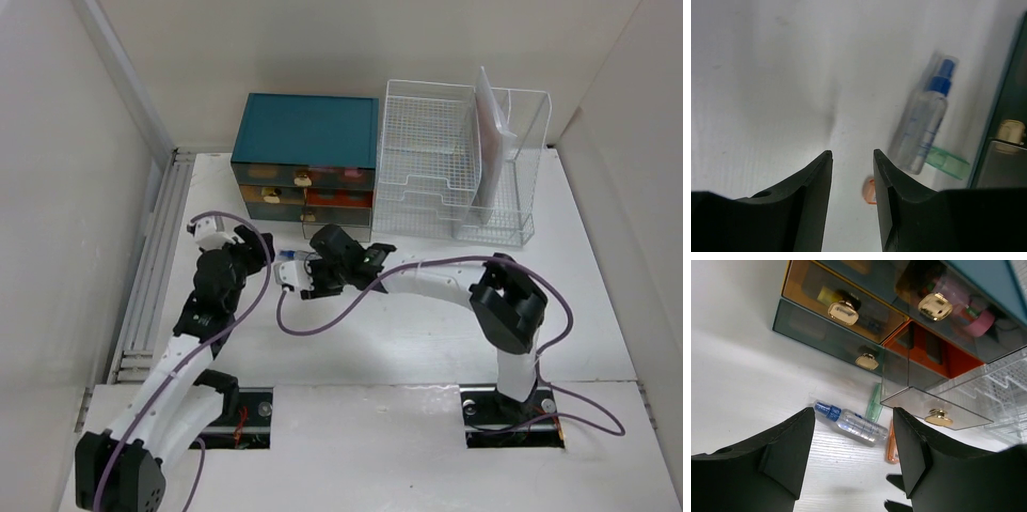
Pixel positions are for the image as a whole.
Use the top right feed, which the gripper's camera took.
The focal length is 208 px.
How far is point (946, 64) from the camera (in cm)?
22.0
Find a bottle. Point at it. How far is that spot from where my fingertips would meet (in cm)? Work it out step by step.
Where the fingertips would meet: at (852, 154), depth ≈ 14.9 cm
Bottle: at (922, 131), depth ≈ 21.7 cm
Forward = object depth - fingertip depth = 21.7 - 14.9 = 6.8 cm
Right of the fingertips ≈ 7.0 cm
Down from the fingertips ≈ -1.5 cm
Distance = √(forward² + right² + down²) = √(6.8² + 7.0² + (-1.5)²) = 9.9 cm
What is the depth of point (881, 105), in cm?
22.2
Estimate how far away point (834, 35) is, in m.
0.19
